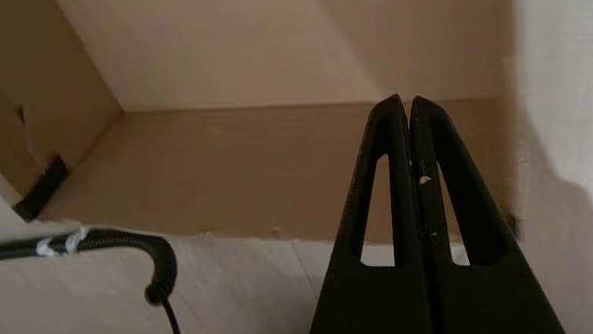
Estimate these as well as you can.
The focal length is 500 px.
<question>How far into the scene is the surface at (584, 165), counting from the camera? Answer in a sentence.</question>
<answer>The surface at (584, 165) appears at a camera distance of 34.7 centimeters.</answer>
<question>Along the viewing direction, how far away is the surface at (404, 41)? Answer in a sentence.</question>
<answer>Seen from the camera, the surface at (404, 41) lies at a depth of 31.6 centimeters.</answer>
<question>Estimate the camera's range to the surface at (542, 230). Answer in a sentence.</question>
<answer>The distance from the camera to the surface at (542, 230) is 40.9 centimeters.</answer>
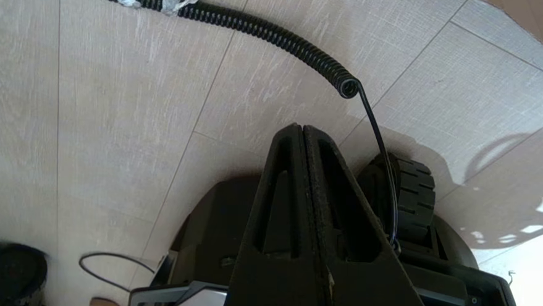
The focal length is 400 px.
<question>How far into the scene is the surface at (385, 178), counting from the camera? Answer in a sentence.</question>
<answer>The surface at (385, 178) appears at a camera distance of 51.5 centimeters.</answer>
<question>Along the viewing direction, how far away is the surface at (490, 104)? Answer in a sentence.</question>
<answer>Seen from the camera, the surface at (490, 104) lies at a depth of 49.4 centimeters.</answer>
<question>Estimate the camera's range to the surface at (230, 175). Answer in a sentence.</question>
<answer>The distance from the camera to the surface at (230, 175) is 65.7 centimeters.</answer>
